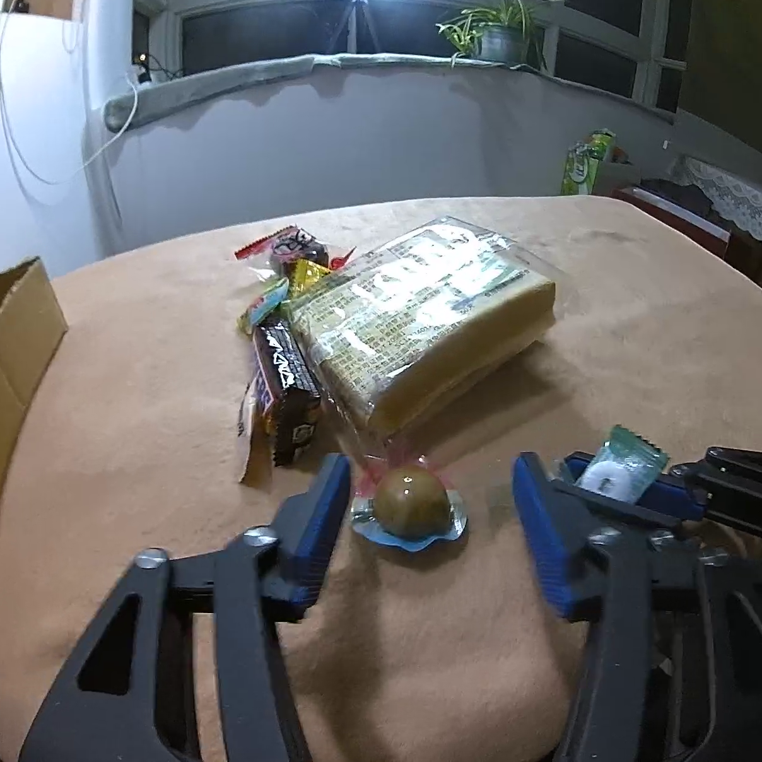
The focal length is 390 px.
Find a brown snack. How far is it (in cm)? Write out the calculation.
Pixel: (409, 498)
Opposite edges: (373, 502), (449, 502)
Span in the image = 449 - 373 = 76 px
True span ≈ 2.5 cm
Distance from the camera = focal length * true span / span in the image = 390 * 2.5 / 76 = 12.8 cm
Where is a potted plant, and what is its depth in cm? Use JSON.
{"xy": [501, 31], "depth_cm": 61.3}
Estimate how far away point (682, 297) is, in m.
0.282
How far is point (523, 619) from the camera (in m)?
0.106
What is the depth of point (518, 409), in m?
0.179
